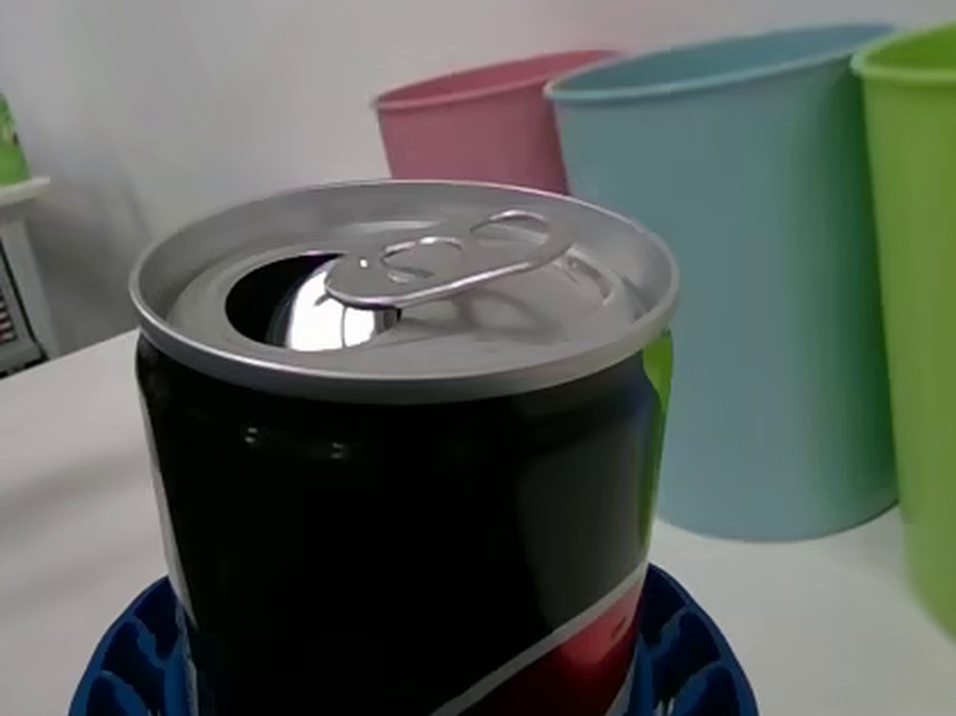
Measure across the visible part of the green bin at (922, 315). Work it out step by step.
True span ≈ 22.2 cm
Opposite edges: (908, 35), (908, 571)
Span in pixels = 571 - 35 = 536 px
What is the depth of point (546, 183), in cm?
51.0
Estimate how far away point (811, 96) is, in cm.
35.4
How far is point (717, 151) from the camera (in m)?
0.367
